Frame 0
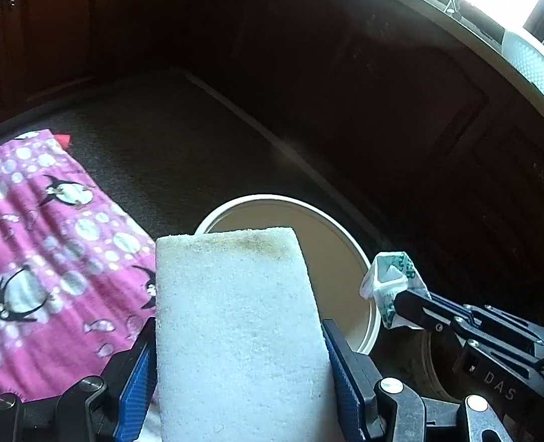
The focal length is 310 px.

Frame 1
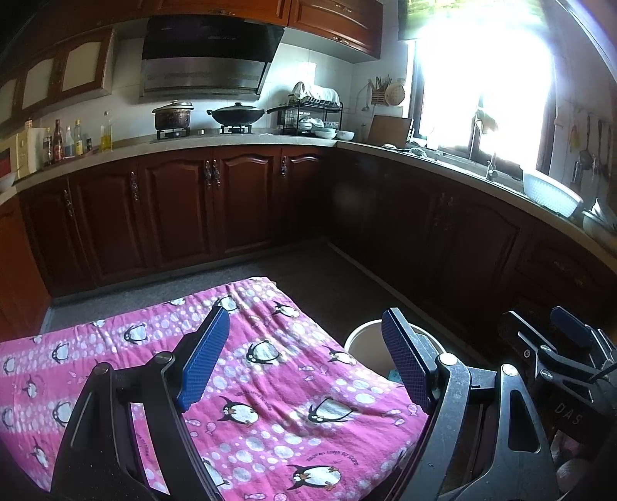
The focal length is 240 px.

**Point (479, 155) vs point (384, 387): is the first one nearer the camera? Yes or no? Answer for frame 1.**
No

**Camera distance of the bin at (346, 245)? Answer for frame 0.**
Approximately 47.4cm

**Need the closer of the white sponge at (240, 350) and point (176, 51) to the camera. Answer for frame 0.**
The white sponge at (240, 350)

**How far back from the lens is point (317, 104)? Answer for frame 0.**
Approximately 103.9cm

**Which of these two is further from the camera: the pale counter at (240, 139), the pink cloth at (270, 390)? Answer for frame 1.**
The pale counter

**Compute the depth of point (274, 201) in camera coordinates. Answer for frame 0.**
Approximately 45.0cm

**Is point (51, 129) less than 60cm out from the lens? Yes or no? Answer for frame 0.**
No

